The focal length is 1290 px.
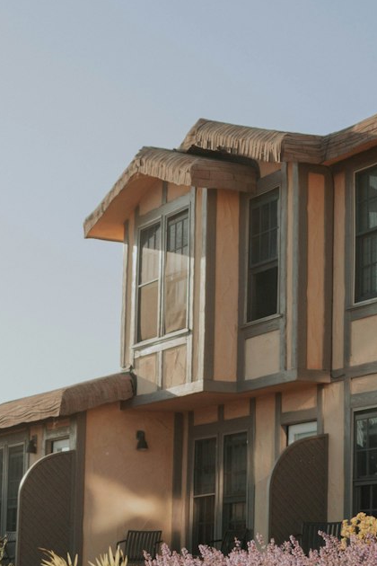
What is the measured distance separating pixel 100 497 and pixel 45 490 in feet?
2.71

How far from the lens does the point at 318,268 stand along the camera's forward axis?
16.6m

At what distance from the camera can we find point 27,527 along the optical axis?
62.0 ft

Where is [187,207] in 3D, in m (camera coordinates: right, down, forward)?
(-0.02, -1.08, 18.52)

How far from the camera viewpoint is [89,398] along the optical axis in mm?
18699

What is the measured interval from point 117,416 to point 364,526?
6.86m

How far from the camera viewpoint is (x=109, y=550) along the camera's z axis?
18.9m

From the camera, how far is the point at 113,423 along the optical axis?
63.5 ft

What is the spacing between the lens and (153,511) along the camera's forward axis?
19412mm

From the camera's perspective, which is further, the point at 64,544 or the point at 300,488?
the point at 64,544

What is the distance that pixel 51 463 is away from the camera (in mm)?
19156

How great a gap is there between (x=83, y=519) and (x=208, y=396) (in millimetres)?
2853

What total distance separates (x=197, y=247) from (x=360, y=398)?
348 cm

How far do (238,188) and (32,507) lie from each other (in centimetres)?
560

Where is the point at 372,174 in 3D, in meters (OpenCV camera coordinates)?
(2.33, -1.37, 16.36)

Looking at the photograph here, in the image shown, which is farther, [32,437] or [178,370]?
[32,437]

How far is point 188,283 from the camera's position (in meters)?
18.1

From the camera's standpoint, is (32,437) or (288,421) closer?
(288,421)

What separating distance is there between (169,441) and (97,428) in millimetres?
1187

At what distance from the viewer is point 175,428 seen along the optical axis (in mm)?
19668

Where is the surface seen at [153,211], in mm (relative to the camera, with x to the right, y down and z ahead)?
(-517, -1069, 19545)
